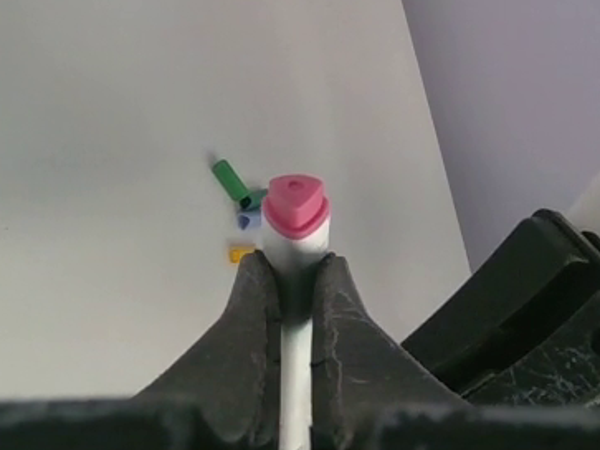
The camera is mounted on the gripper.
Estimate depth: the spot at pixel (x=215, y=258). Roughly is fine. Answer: about 486 mm
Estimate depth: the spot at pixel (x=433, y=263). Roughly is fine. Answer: about 735 mm
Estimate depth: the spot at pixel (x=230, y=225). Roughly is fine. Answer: about 504 mm
